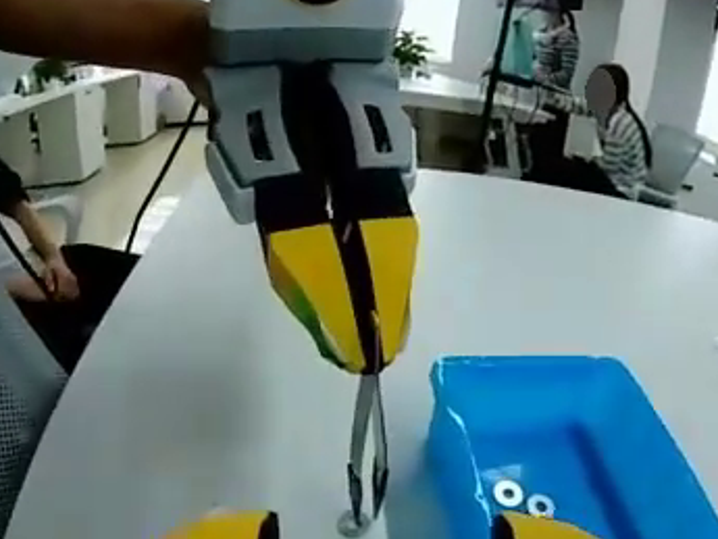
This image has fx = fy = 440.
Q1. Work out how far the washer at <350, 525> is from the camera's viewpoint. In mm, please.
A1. 182 mm.

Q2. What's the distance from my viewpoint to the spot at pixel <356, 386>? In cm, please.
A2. 26.8 cm.

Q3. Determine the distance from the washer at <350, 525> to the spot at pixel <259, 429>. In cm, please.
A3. 7.7 cm.

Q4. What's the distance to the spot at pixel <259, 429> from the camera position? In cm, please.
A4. 23.0 cm.

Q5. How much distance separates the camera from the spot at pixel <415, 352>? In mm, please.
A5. 302 mm.

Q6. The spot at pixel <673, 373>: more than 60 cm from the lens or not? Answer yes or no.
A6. No.

